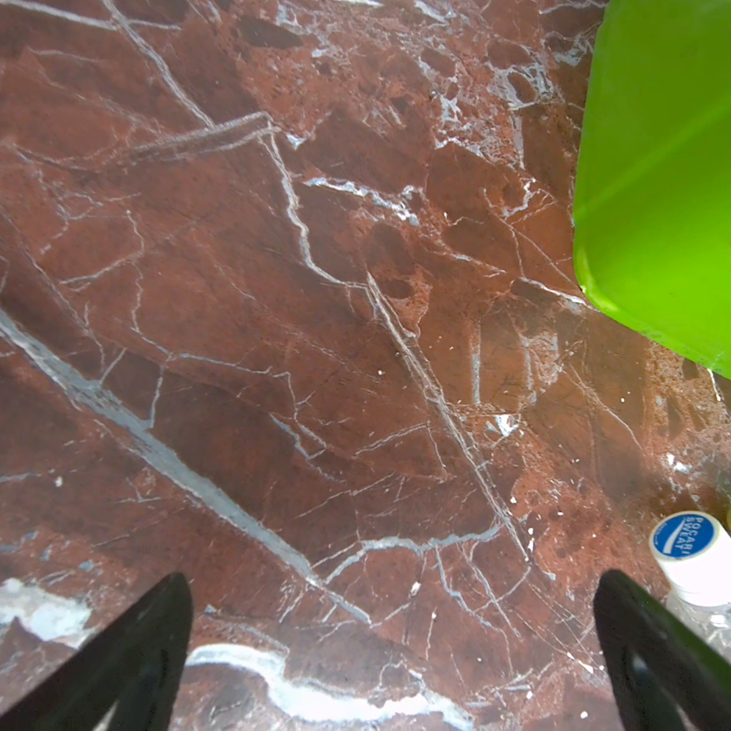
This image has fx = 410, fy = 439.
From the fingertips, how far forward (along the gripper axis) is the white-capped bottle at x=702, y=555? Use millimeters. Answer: 54
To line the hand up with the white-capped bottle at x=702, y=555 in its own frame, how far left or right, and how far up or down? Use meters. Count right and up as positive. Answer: +0.127, -0.053
